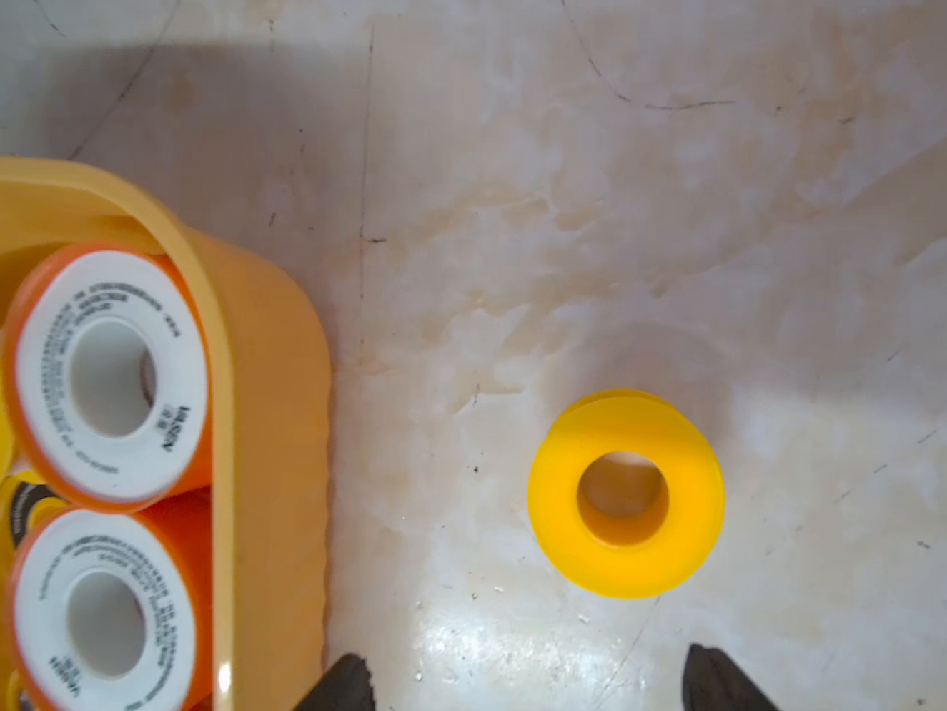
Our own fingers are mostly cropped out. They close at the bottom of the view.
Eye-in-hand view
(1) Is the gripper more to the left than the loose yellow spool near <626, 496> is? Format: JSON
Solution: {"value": true}
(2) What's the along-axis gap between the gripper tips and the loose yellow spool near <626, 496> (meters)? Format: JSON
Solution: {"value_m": 0.076}
